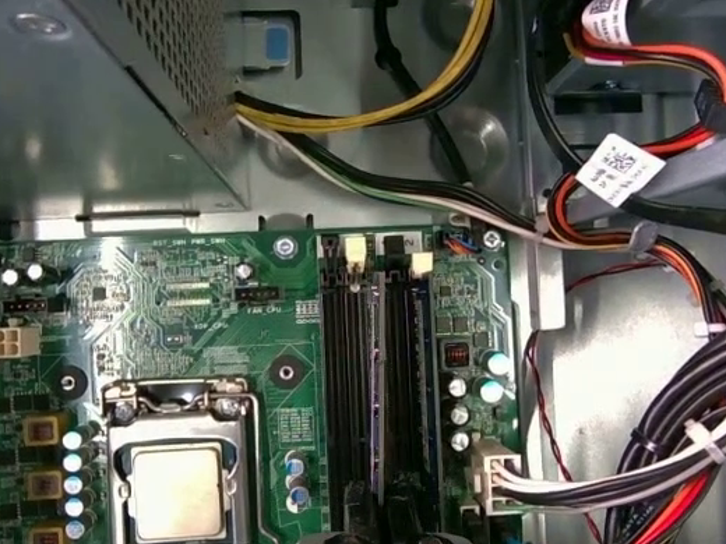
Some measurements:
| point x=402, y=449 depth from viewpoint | 7 inches |
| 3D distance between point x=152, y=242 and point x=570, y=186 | 5 inches |
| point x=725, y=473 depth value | 9 inches |
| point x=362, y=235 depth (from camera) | 8 inches |
